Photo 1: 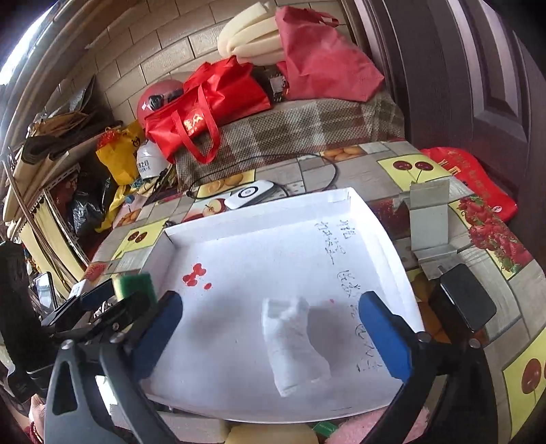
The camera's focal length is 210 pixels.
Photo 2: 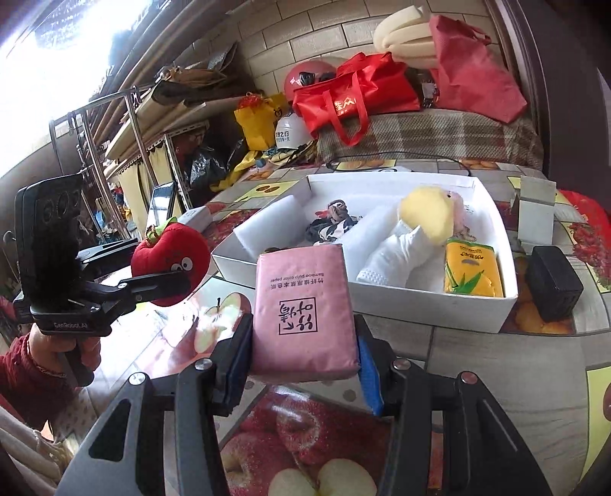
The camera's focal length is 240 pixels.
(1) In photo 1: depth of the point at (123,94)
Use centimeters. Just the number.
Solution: 70.3
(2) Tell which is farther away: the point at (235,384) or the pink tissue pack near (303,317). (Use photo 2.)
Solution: pink tissue pack near (303,317)
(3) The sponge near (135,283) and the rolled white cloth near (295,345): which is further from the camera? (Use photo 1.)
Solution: sponge
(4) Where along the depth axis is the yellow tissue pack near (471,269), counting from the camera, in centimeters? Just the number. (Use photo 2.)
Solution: 15.5
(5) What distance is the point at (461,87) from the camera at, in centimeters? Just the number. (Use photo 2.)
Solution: 38.3
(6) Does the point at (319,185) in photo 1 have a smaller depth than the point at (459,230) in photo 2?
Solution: nope
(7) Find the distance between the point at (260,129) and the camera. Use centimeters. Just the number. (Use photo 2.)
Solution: 89.4
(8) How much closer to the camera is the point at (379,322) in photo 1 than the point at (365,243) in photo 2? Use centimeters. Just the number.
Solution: 11.2
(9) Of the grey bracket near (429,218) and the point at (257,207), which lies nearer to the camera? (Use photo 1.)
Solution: grey bracket near (429,218)
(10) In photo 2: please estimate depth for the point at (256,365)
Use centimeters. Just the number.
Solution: 9.5
